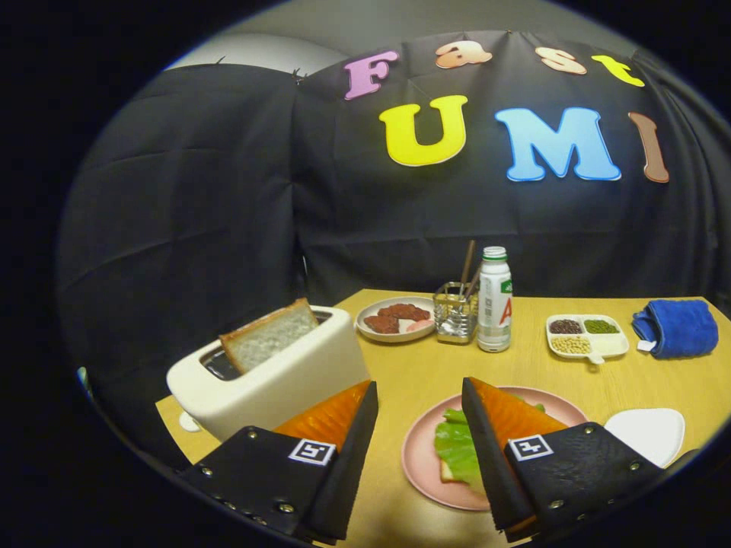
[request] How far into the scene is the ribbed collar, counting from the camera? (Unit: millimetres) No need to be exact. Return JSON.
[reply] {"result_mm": null}
[request] Locate the table with one point. Return JSON.
[reply] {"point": [414, 366]}
[request] Locate the pink plate with one point. Return JSON.
[reply] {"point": [421, 464]}
[request] which of the cream toaster and the spot at (289,242) does the camera see from farther away
Return JSON.
[reply] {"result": "spot at (289,242)"}
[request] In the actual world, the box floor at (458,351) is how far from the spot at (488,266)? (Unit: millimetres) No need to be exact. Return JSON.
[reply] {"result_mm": null}
